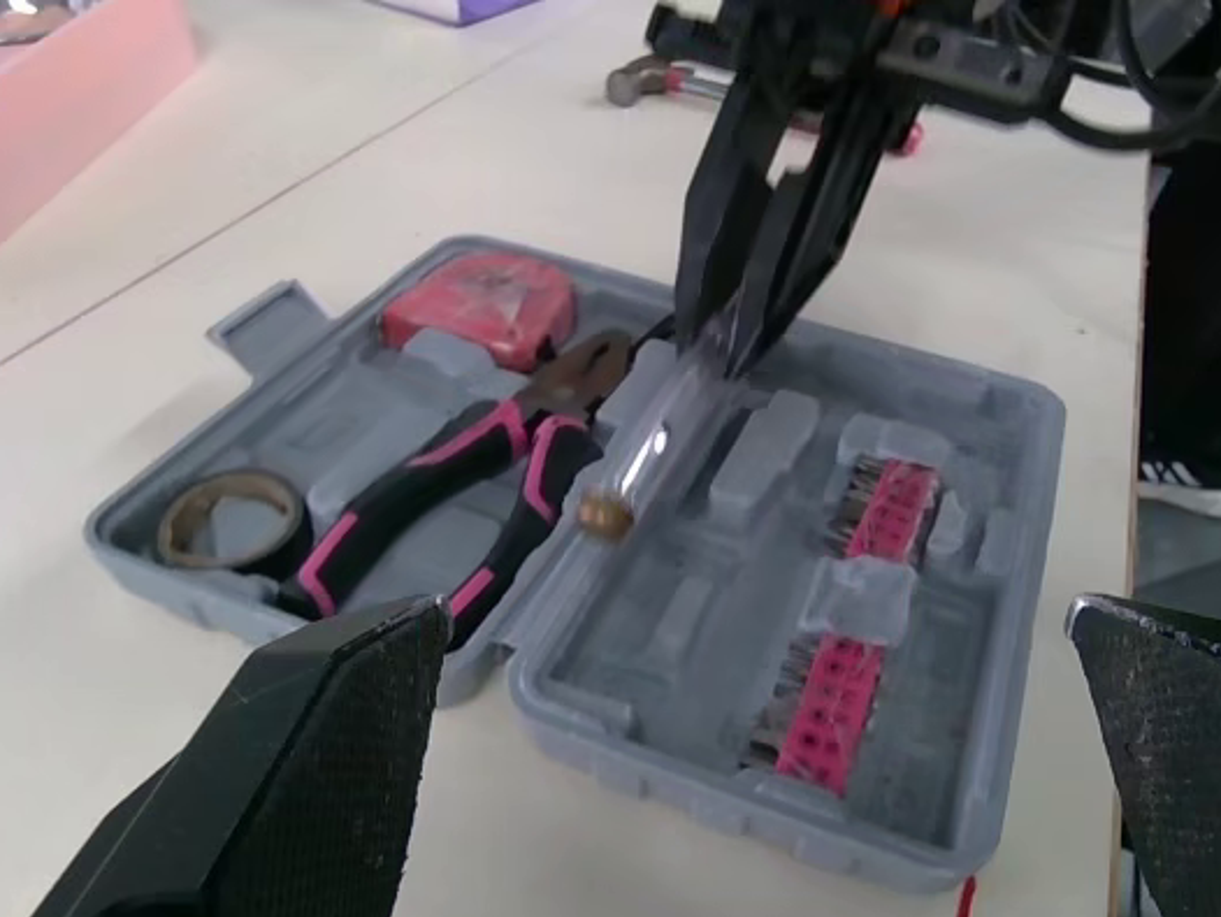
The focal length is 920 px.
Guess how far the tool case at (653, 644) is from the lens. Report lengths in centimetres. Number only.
24.5
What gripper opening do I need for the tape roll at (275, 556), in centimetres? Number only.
4.1
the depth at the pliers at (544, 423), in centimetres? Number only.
29.2
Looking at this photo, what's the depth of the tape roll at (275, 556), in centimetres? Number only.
25.4
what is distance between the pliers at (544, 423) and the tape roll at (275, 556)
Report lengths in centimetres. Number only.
8.9
